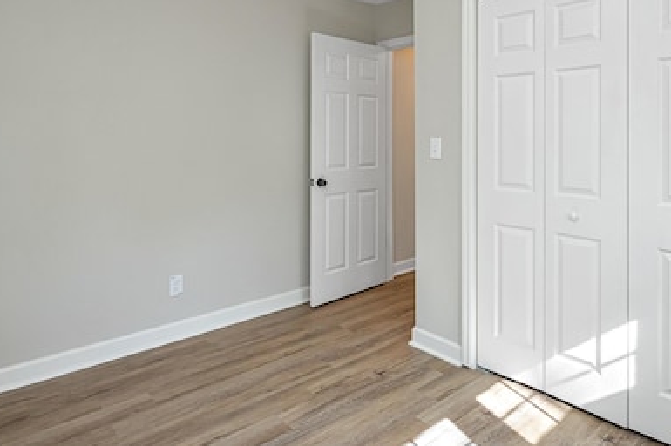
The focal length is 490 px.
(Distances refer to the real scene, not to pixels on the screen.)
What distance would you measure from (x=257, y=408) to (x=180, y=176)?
1.60 m

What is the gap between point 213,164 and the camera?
350 cm

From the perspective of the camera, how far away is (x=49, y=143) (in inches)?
113

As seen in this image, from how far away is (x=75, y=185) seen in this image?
9.81 ft

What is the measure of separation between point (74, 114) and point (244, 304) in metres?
1.69

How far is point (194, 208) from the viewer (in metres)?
3.46

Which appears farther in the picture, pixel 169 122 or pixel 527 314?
pixel 169 122

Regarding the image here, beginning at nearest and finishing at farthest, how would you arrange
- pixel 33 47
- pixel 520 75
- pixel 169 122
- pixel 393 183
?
1. pixel 520 75
2. pixel 33 47
3. pixel 169 122
4. pixel 393 183

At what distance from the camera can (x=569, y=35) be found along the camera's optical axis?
2.13 meters

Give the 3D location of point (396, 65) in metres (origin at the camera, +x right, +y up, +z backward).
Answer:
(0.63, 1.60, -4.72)

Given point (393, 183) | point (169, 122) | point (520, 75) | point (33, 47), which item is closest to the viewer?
point (520, 75)

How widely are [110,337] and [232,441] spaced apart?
1.32 m

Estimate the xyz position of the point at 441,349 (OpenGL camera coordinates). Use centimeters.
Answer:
(65, -75, -296)

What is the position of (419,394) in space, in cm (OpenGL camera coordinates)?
(44, -87, -257)

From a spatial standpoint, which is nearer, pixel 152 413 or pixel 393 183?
pixel 152 413

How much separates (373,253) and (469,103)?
6.61ft

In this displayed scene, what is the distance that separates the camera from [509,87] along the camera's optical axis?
241cm

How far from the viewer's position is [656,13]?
1.82 m

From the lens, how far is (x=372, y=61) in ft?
13.4

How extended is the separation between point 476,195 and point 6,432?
2.52 m

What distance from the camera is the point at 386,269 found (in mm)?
4473

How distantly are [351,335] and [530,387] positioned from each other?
4.05 ft

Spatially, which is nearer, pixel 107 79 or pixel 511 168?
pixel 511 168
